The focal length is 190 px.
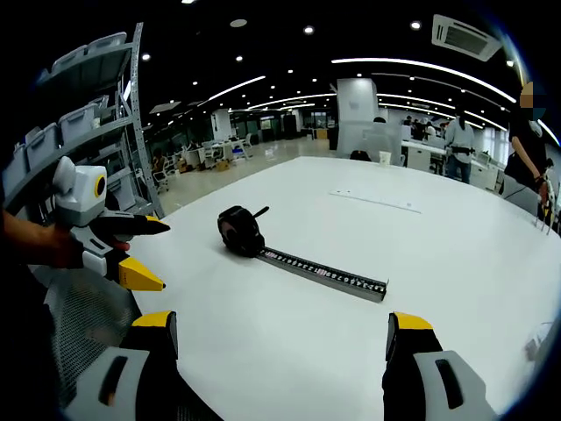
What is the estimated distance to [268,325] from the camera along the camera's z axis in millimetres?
212

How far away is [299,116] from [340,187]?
5.579 m

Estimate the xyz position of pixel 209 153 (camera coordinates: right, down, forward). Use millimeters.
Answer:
(-1970, -1896, 4464)

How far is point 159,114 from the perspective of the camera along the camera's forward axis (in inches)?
165.92

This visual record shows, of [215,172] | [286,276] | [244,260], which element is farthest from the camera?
[215,172]

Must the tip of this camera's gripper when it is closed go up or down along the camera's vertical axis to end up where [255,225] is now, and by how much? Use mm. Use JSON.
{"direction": "up", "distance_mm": 58}

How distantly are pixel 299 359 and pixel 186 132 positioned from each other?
6.576 m

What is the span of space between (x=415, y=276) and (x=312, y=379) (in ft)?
0.736

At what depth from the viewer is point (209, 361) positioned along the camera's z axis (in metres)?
0.166

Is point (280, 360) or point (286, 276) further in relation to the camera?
point (286, 276)

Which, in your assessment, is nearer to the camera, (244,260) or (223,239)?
(244,260)

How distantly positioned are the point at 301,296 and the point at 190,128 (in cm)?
649.5

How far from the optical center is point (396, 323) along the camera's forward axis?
3.19 inches

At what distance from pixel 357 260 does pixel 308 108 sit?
19.897 feet

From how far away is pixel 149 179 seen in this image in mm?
835

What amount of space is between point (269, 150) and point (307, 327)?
16.527ft

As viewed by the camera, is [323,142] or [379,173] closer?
[379,173]

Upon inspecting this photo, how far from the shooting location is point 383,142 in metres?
0.980

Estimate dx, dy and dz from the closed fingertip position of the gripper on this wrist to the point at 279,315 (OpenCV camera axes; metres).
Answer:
(-0.009, 0.060, 0.100)

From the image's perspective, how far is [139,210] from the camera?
846 mm

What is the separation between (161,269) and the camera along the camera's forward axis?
327 mm

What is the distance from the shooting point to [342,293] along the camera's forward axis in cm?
24.4

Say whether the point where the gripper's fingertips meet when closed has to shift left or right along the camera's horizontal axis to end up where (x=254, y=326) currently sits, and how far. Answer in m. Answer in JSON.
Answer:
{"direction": "left", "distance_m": 0.041}

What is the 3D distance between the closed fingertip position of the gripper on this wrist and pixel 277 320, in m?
0.114

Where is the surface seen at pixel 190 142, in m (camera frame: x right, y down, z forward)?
(-2.825, -2.475, 4.777)

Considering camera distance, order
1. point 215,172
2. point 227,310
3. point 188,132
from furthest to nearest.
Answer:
point 188,132
point 215,172
point 227,310

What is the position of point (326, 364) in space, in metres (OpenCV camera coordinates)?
(0.047, 0.154, 0.157)
